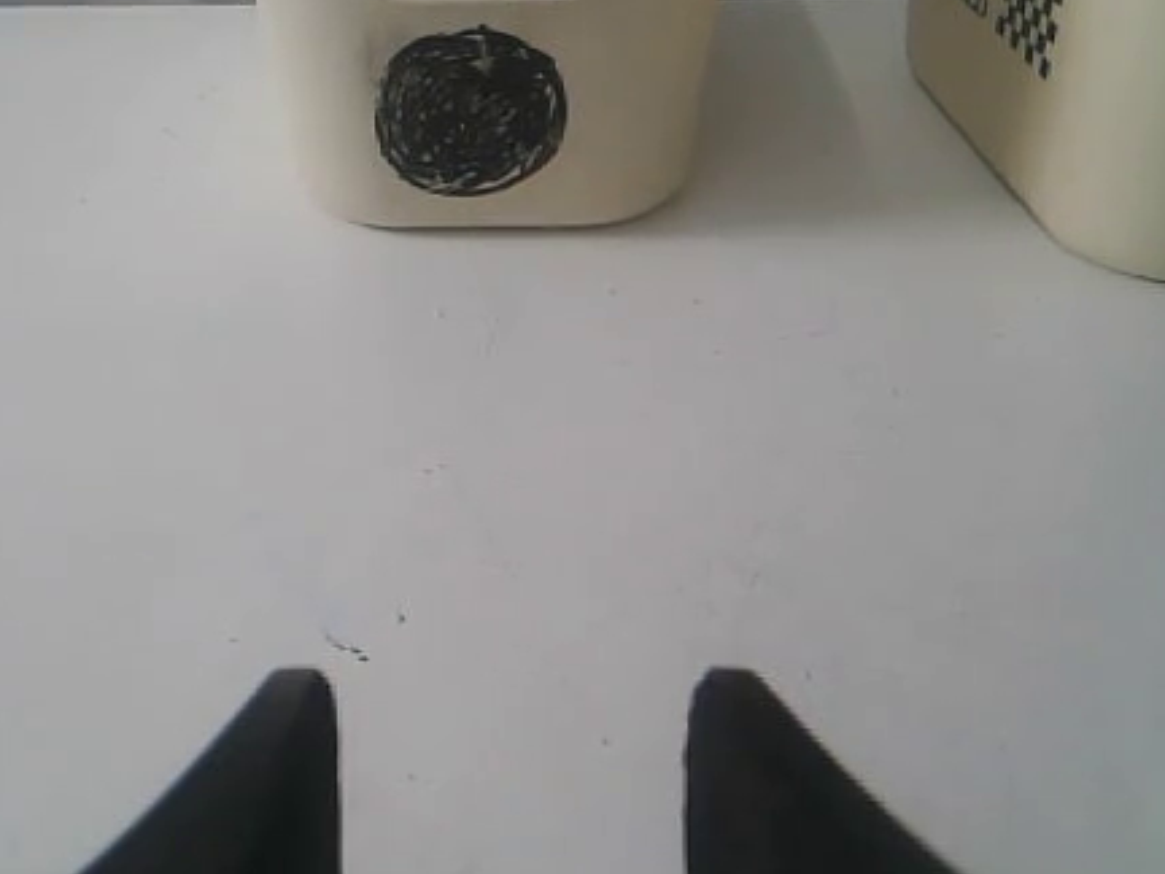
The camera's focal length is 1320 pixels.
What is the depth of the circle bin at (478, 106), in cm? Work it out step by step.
Actual span ≈ 15.5 cm
Edge pixels: (265, 24), (713, 24)
Apparent span = 713 − 265 = 448 px
Depth = focal length × actual span ÷ apparent span = 1320 × 15.5 ÷ 448 = 45.7 cm
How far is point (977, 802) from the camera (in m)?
0.29
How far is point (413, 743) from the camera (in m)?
0.31
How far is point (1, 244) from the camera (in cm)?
50.3
